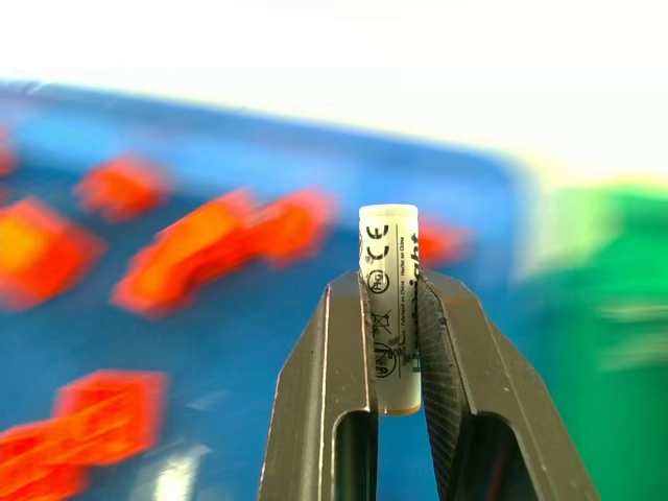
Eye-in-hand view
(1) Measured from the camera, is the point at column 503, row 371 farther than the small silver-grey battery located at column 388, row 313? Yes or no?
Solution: no
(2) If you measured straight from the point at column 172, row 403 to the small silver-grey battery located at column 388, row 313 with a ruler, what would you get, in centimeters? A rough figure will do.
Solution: Approximately 12 centimeters.
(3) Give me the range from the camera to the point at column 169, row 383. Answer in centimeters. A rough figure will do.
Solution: I'd say 17 centimeters.
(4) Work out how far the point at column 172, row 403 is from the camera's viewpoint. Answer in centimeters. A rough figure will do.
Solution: Depth: 17 centimeters.
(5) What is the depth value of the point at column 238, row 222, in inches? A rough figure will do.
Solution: 8 inches.
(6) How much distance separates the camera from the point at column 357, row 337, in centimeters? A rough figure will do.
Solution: I'd say 7 centimeters.
